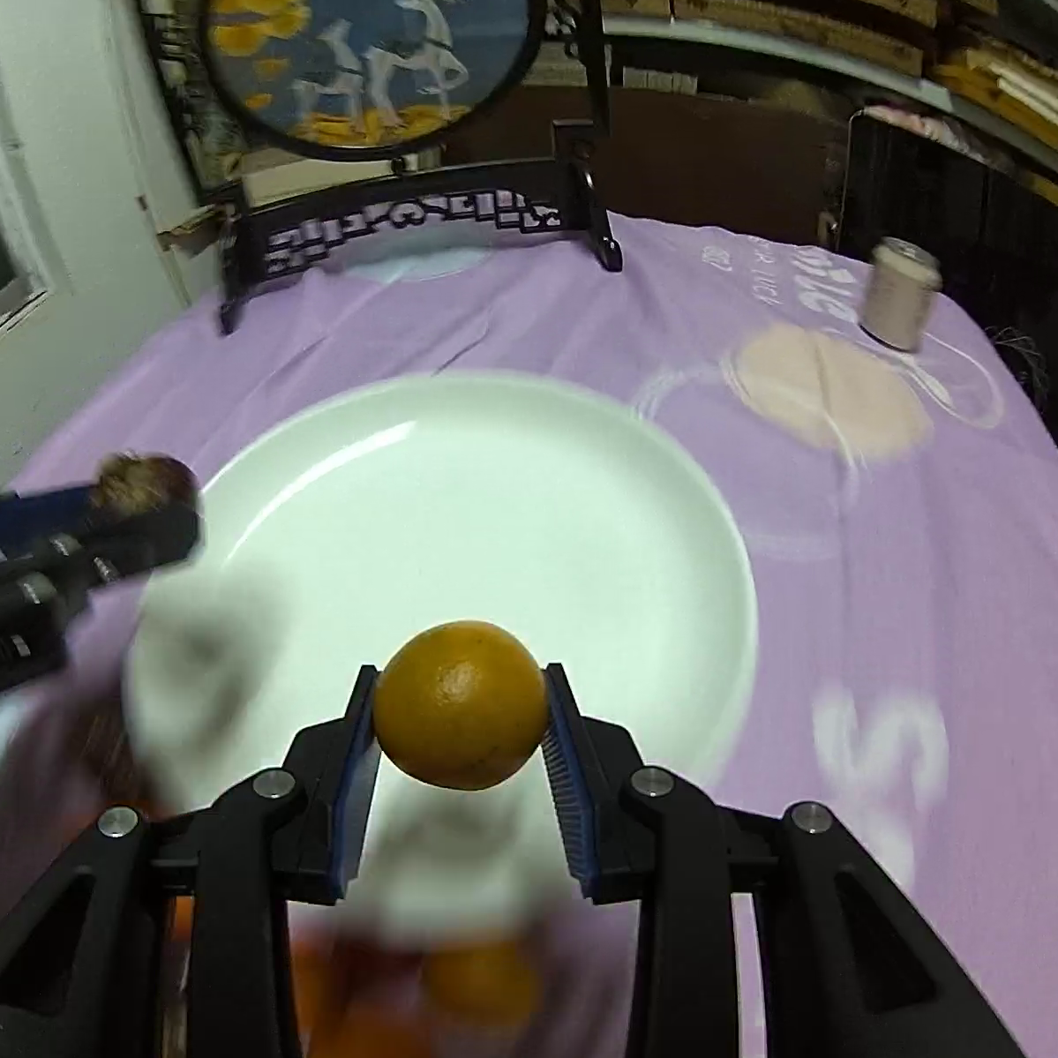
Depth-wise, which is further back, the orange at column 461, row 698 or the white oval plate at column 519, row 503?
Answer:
white oval plate
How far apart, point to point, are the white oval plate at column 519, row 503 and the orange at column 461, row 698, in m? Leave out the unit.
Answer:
0.171
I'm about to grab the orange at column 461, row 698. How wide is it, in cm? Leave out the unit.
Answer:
3.3
